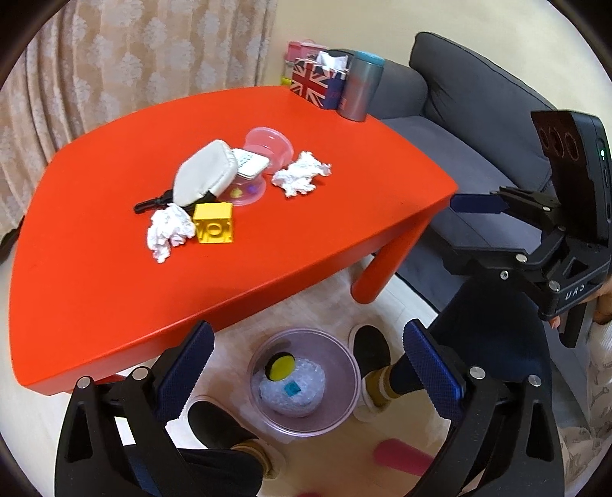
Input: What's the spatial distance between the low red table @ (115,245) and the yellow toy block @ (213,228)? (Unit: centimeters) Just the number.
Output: 11.2
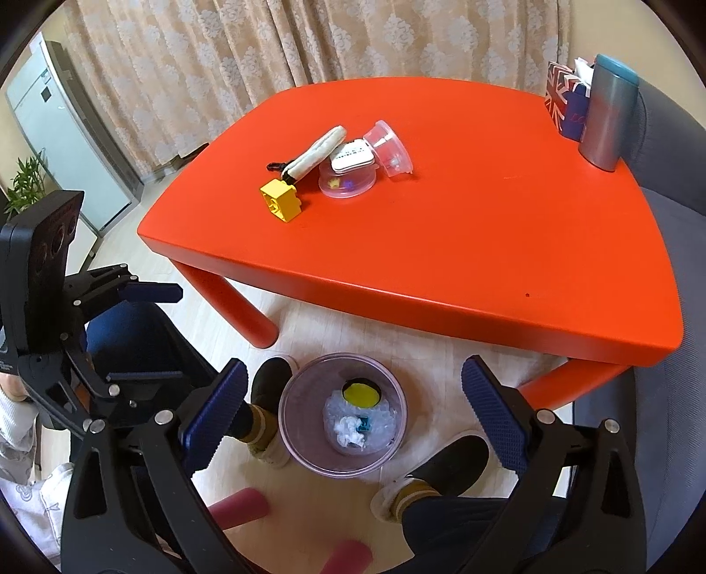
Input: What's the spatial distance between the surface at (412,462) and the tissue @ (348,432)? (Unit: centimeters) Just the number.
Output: 16.2
